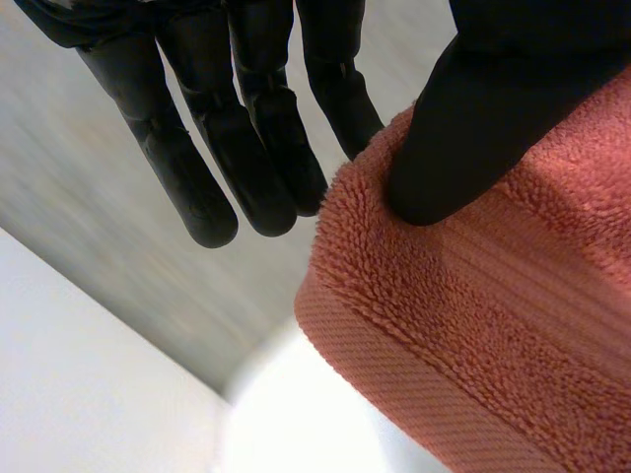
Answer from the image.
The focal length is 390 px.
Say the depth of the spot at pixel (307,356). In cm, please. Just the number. 51.3
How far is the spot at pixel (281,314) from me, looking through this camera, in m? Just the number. 0.641
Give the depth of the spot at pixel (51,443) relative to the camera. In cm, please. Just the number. 34.5
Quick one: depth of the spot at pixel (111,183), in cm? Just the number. 54.7
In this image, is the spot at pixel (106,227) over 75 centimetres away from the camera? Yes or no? No.
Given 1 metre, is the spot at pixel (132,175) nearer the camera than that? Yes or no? Yes.
